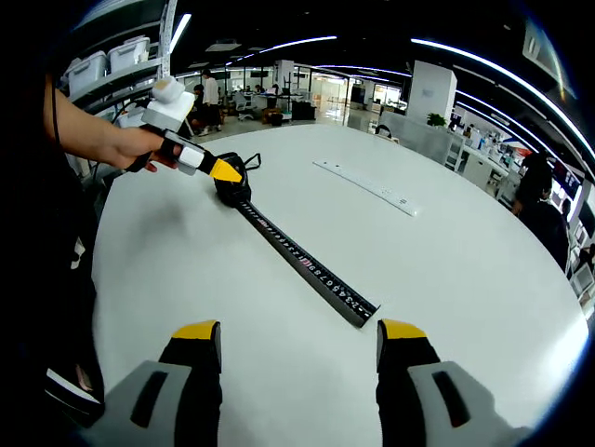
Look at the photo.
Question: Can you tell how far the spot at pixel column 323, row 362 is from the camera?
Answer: Roughly 0.156m.

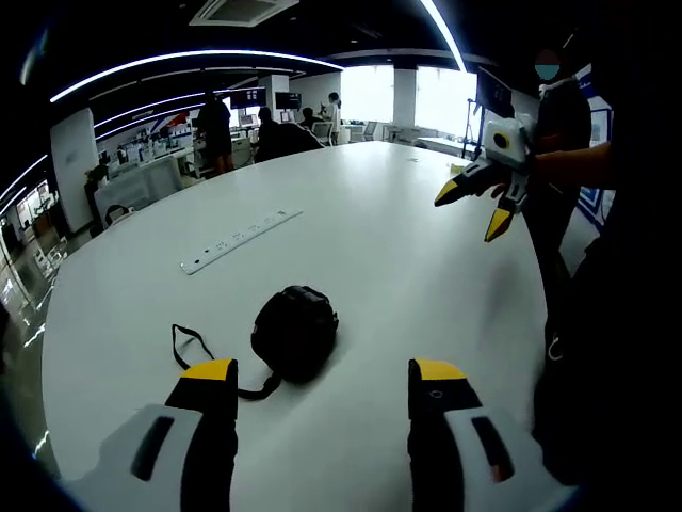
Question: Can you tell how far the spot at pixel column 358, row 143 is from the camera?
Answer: Roughly 1.620m.

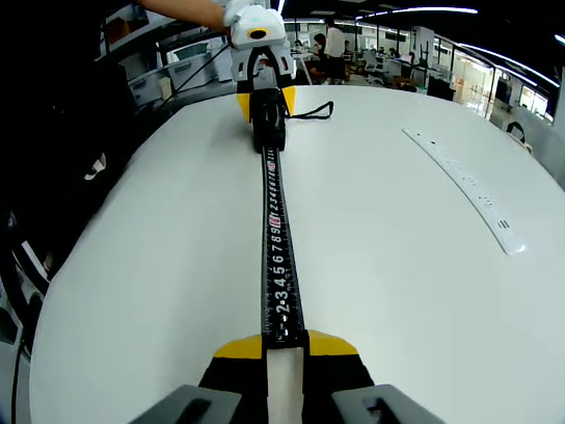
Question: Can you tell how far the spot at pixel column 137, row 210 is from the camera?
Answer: Roughly 0.244m.

